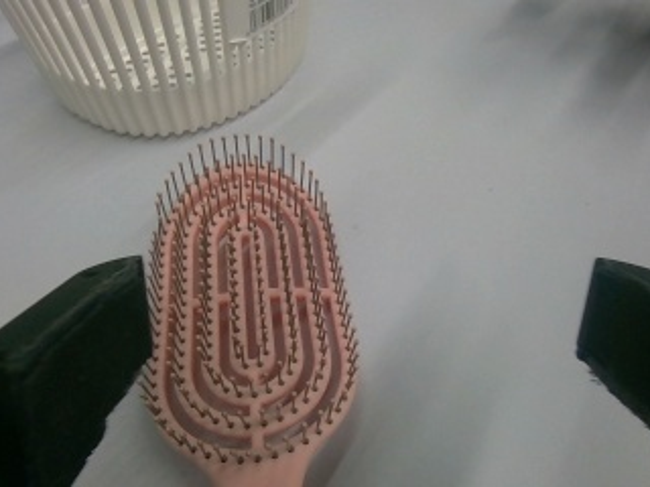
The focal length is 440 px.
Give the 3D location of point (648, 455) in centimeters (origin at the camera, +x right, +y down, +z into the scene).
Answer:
(11.3, 7.4, 15.2)

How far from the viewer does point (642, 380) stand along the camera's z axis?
75 mm

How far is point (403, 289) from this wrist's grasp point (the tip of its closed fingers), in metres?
0.075

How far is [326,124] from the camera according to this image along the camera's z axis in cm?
23.9

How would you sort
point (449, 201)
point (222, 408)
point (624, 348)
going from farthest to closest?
point (449, 201) > point (222, 408) > point (624, 348)

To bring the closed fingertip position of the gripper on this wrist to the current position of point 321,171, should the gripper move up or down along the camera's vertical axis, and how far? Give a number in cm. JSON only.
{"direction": "up", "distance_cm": 4.3}

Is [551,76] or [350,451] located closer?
[350,451]

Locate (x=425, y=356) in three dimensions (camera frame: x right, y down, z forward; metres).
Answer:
(0.038, 0.043, 0.168)

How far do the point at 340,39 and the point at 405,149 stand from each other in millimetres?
106

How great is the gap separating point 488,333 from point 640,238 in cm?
9.8

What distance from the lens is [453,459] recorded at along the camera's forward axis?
148 millimetres

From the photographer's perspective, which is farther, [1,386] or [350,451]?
[350,451]

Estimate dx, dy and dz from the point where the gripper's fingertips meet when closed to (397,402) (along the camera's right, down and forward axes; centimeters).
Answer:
(1.6, 4.9, 4.4)

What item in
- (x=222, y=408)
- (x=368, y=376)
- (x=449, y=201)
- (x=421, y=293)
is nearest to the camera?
(x=222, y=408)

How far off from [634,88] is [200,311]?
0.293 metres

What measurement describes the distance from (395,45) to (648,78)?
16.6 centimetres

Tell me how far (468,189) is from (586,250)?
0.060 m

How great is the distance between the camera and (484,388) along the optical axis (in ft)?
0.532

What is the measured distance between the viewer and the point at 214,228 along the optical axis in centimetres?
18.0

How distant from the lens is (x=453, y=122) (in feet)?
0.809

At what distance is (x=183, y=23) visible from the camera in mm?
176

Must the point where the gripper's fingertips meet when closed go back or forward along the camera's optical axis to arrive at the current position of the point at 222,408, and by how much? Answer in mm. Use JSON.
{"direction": "forward", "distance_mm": 26}

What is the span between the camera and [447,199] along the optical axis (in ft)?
0.701

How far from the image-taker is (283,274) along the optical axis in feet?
0.560

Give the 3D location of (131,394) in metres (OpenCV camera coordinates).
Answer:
(-0.068, 0.053, 0.153)

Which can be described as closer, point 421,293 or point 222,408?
point 222,408

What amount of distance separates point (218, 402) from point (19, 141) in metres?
0.175
